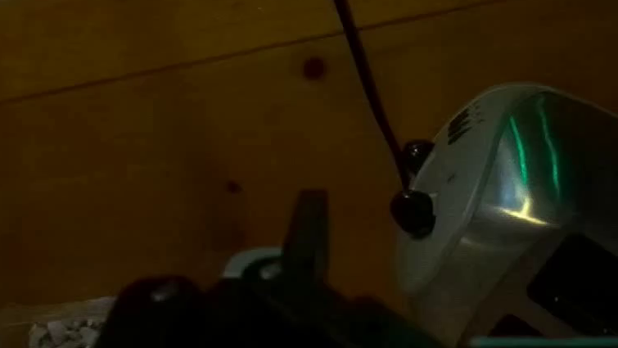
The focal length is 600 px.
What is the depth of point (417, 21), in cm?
43.0
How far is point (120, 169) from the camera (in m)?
0.512
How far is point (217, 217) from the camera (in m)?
0.501
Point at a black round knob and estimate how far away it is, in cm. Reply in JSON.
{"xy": [410, 204], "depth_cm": 30.2}
